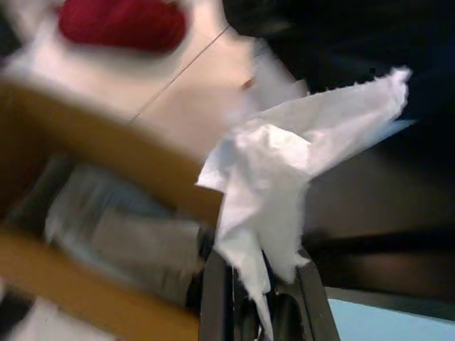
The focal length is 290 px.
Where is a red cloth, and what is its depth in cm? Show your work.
Location: (149, 25)
Opposite edges: (59, 26), (185, 26)
Size in pixels = 185 - 59 = 126 px
True size ≈ 35.0 cm
Distance from the camera = focal length × true size / size in pixels = 290 × 35.0 / 126 = 80.6 cm
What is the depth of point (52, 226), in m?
0.47
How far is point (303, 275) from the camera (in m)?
0.07
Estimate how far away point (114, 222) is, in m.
0.54
